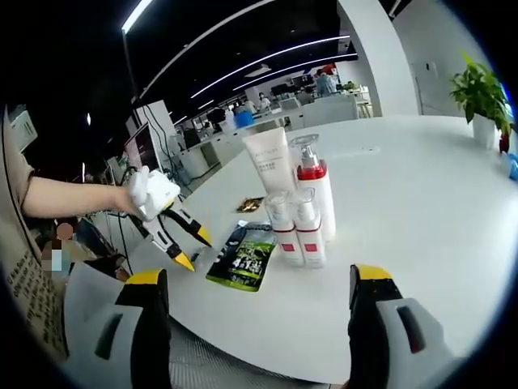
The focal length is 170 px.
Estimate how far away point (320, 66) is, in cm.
390.4
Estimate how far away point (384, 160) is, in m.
0.381
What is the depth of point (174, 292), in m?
0.259
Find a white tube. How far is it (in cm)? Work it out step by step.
Position in the image: (267, 147)
Edge pixels: (255, 167), (289, 158)
Size in pixels = √((289 - 255)² + (167 - 158)²) = 35 px
Real size ≈ 4.8 cm
Depth = focal length · real size / size in pixels = 170 · 4.8 / 35 = 23.3 cm
